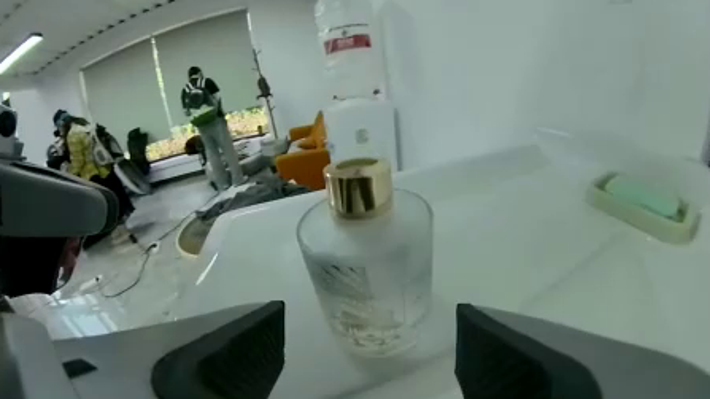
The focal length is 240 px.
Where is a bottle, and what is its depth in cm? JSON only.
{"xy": [367, 240], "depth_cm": 10.4}
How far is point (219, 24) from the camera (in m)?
3.00
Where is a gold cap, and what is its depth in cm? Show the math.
Location: (359, 186)
Opposite edges: (327, 189), (391, 189)
Span in the image = 391 - 327 = 64 px
Actual span ≈ 3.0 cm
Distance = focal length · actual span / span in the image = 240 · 3.0 / 64 = 11.2 cm
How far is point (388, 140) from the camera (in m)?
1.10
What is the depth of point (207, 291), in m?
0.16
